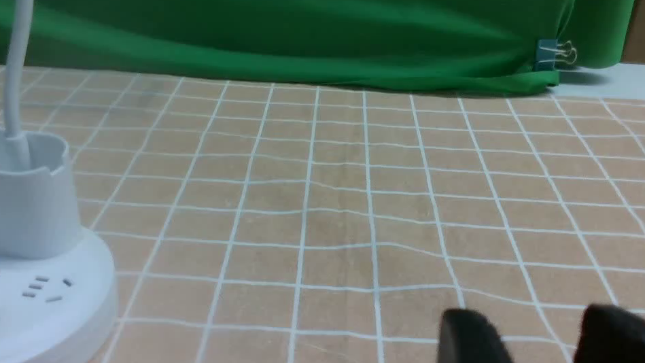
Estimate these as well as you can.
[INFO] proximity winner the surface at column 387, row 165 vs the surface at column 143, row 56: surface at column 387, row 165
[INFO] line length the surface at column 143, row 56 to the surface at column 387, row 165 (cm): 26.8
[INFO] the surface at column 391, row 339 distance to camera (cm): 32.5
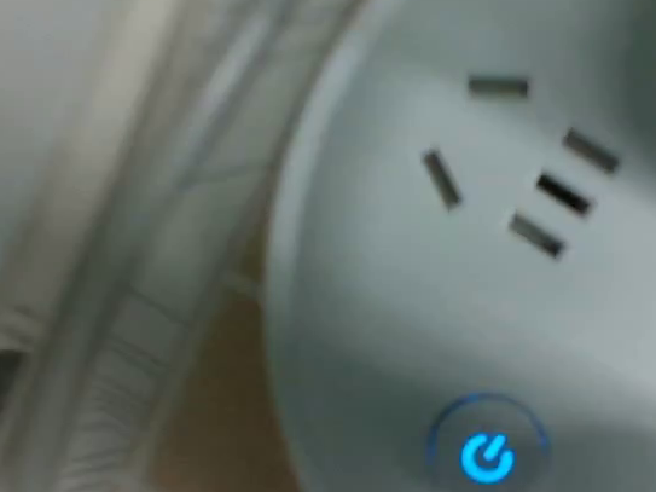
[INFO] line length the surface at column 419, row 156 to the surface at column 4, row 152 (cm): 5.2
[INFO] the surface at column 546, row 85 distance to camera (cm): 13.5
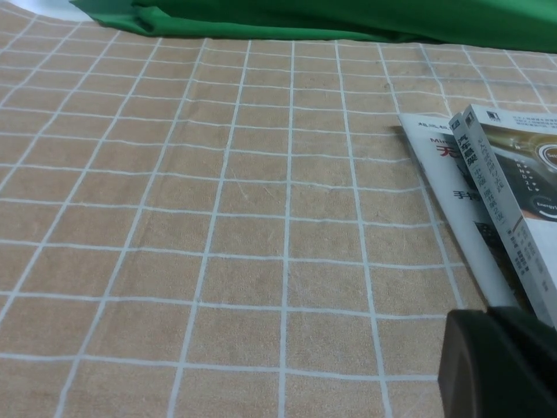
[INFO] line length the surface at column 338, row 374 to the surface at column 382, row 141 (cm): 23.3
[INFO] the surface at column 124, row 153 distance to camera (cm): 41.8
